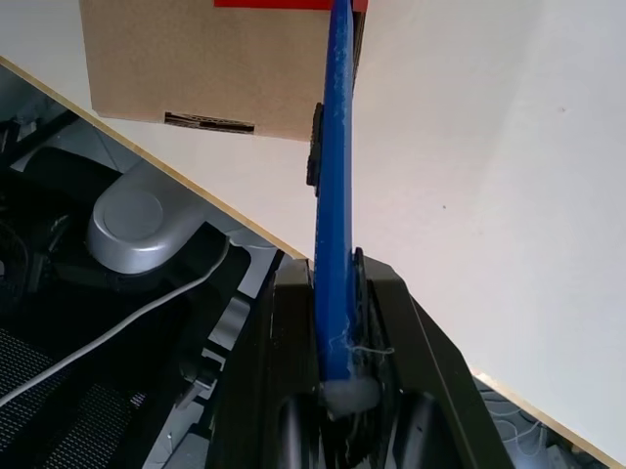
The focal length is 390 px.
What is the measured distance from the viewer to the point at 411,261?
24.3 centimetres

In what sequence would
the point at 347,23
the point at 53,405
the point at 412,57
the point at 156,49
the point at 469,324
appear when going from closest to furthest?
the point at 347,23 < the point at 156,49 < the point at 412,57 < the point at 469,324 < the point at 53,405

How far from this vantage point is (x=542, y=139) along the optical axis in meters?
0.200

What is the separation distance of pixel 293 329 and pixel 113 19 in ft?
0.430

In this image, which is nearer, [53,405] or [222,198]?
[222,198]

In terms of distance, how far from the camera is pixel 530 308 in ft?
0.810

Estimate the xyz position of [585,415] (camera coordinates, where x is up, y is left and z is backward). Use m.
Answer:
(-0.136, -0.207, -0.281)

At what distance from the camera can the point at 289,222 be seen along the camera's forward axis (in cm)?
23.9

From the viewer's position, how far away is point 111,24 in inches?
5.29

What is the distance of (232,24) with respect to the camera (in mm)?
132

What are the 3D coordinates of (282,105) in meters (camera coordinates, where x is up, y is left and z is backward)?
(0.047, 0.009, -0.142)

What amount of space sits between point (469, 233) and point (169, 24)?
18.8cm

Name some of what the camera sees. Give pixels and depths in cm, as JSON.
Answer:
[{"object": "blue cutter", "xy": [336, 176], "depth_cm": 7.4}]

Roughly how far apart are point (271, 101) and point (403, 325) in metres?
0.103

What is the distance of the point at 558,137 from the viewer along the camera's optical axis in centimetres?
19.8

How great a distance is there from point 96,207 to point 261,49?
0.951ft

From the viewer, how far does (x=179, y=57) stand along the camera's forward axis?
0.138m

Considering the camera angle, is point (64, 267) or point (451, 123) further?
point (64, 267)
